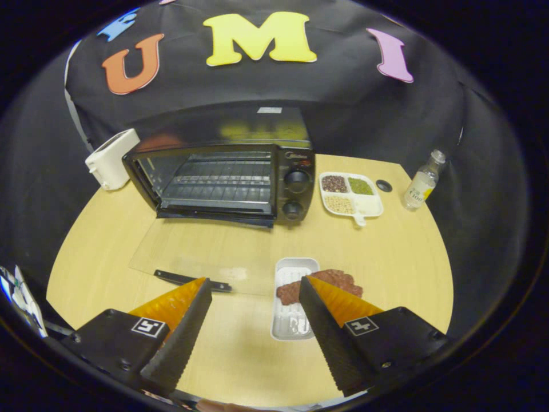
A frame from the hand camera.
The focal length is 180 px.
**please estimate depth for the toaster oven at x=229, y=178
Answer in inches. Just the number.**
16.9

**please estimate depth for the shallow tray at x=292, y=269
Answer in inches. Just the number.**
11.2

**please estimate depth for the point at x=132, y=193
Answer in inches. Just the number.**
18.0

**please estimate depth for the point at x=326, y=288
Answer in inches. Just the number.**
4.8

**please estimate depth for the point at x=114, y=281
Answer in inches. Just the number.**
10.2

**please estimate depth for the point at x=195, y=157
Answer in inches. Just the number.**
18.8

